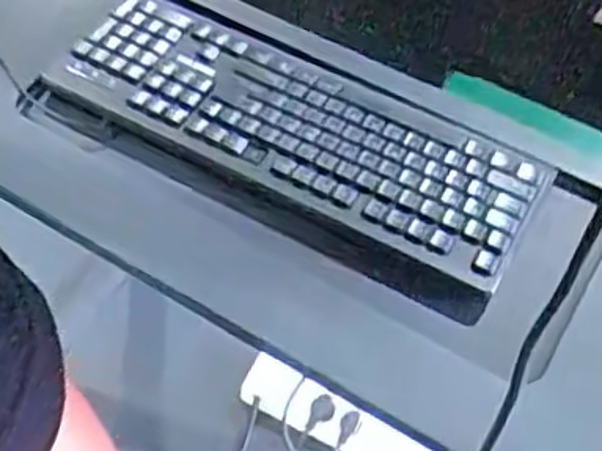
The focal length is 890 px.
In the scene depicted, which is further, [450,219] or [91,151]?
[91,151]

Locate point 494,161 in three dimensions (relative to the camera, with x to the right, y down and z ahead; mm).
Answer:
(153, -51, 710)

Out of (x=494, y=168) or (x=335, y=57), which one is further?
(x=335, y=57)

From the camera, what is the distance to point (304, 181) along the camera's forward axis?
0.701 metres

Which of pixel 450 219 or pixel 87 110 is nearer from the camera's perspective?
pixel 450 219

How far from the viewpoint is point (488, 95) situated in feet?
2.441

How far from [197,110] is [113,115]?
0.231ft

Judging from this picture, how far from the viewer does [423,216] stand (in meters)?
0.688

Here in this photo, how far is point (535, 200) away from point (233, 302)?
9.59 inches

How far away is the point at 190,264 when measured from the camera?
69.1 centimetres

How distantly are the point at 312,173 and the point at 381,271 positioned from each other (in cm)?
9.5

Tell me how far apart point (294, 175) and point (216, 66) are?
13.4 cm

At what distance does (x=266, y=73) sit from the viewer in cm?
76.3

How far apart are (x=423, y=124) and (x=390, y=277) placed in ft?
0.489

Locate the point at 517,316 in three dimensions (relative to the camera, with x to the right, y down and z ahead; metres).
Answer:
(0.158, 0.066, 0.658)

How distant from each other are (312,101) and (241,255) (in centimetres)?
14.5

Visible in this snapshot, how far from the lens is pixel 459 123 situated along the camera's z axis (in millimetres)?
746

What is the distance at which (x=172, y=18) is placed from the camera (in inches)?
31.47

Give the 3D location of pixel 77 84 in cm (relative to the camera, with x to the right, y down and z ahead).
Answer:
(-19.4, -12.3, 76.9)

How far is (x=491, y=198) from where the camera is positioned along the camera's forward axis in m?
0.690

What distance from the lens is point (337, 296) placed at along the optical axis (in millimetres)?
674
